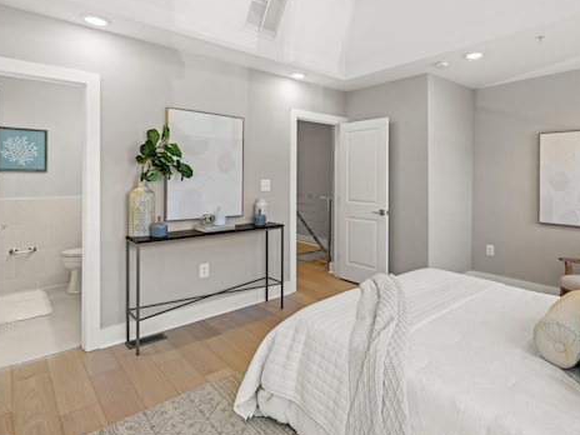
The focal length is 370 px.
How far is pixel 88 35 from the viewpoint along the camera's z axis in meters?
2.82

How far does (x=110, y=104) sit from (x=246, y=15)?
1303 mm

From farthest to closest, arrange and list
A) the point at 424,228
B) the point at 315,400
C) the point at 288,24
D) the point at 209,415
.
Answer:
1. the point at 424,228
2. the point at 288,24
3. the point at 209,415
4. the point at 315,400

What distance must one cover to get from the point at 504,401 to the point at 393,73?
333cm

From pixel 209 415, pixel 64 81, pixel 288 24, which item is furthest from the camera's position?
pixel 288 24

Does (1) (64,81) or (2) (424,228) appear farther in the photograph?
(2) (424,228)

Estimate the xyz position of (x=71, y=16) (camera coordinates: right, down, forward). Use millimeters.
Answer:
(-1489, -1388, 2651)

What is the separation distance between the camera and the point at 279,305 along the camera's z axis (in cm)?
387

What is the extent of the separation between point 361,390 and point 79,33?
2997 mm

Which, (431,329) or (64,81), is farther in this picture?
(64,81)

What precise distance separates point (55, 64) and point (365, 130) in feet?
9.67

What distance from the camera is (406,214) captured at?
13.3 ft

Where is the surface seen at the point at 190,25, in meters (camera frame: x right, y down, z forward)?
(-0.76, -1.49, 2.89)

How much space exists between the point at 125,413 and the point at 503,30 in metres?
3.64

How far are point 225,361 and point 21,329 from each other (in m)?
1.88

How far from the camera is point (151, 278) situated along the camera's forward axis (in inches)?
129

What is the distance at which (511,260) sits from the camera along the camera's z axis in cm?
403

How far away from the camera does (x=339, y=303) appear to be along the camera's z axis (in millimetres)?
2071

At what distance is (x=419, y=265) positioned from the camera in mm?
3950

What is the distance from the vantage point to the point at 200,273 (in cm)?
353

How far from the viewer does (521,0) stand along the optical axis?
2.52m

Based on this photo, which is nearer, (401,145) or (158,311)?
(158,311)

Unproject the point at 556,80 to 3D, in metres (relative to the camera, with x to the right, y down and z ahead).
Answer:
(2.73, -1.40, 3.49)
